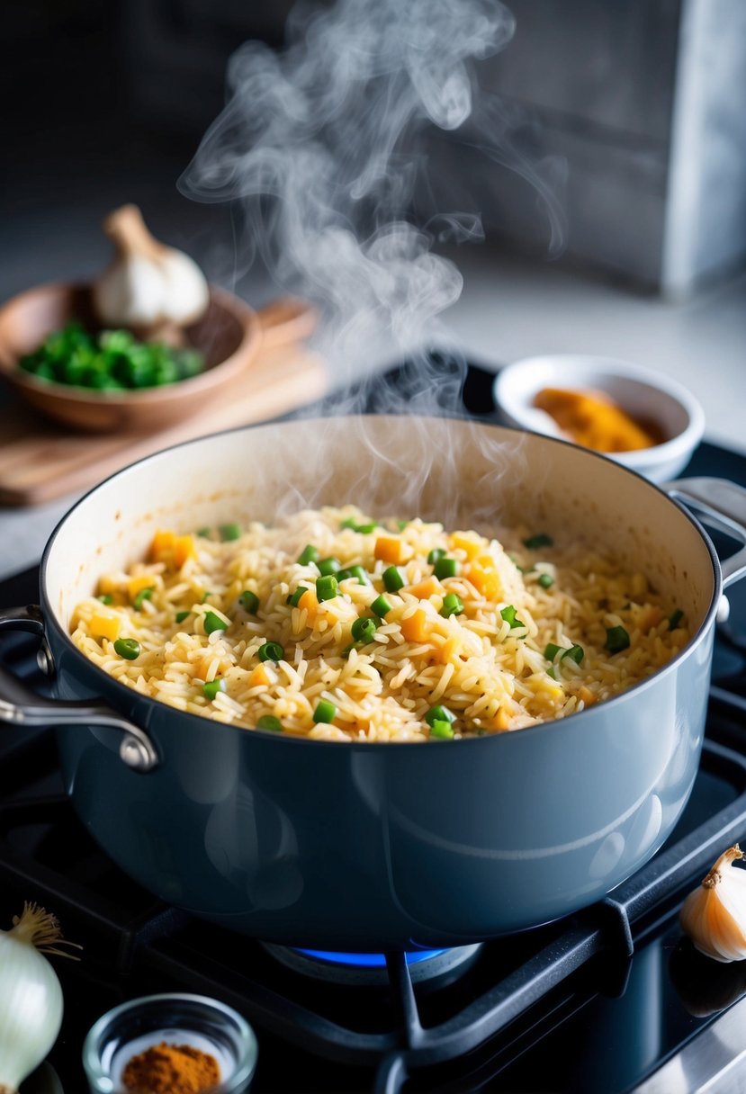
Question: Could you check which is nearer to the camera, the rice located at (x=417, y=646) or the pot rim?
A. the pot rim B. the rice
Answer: A

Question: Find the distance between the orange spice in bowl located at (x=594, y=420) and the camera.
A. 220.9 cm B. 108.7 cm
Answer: B

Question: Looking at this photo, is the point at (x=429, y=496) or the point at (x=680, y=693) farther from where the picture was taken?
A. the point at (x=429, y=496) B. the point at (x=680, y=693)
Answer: A

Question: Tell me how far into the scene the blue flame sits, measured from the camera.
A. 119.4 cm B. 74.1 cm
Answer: B

